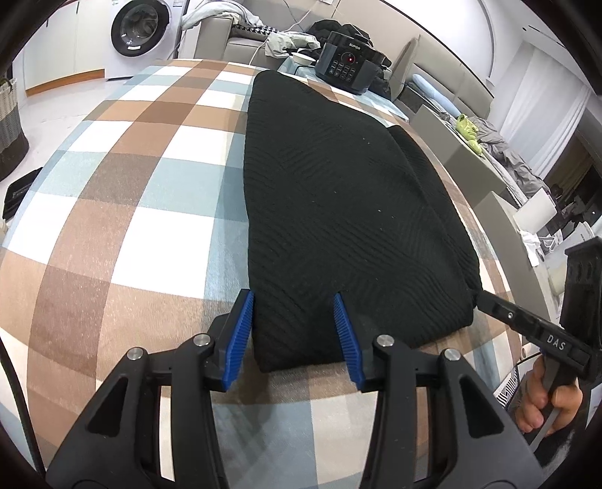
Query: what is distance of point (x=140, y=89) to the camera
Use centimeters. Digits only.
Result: 27.6
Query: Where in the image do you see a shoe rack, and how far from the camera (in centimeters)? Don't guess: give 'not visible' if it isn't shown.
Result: not visible
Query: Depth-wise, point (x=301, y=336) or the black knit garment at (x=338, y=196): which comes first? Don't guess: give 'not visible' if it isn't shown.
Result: point (x=301, y=336)
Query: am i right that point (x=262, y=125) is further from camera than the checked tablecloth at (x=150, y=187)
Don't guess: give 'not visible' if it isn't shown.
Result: yes
